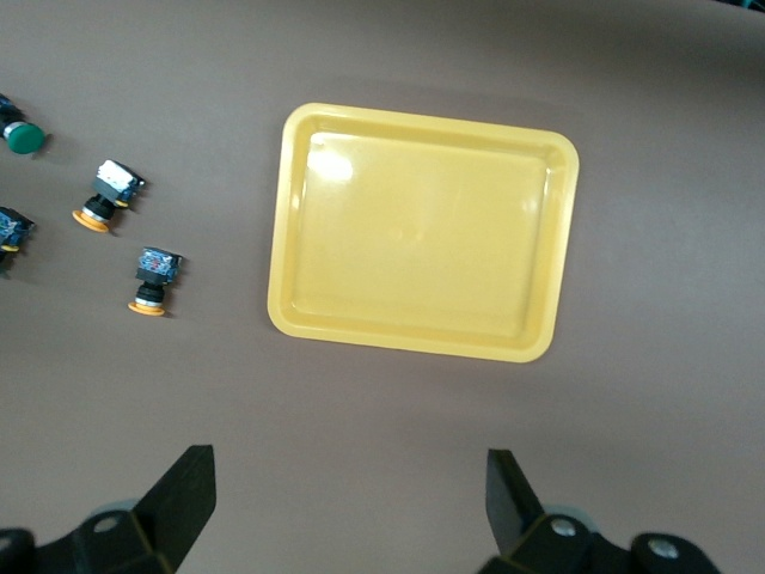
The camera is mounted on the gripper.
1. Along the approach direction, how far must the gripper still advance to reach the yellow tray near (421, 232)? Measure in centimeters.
40.2
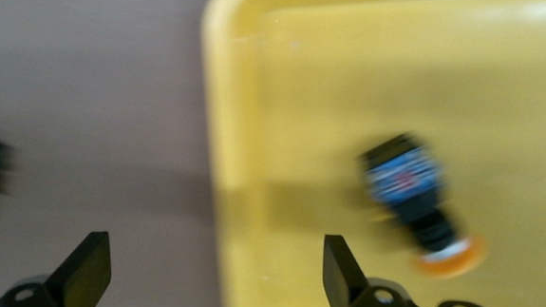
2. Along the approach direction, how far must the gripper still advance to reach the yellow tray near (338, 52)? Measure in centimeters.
6.6
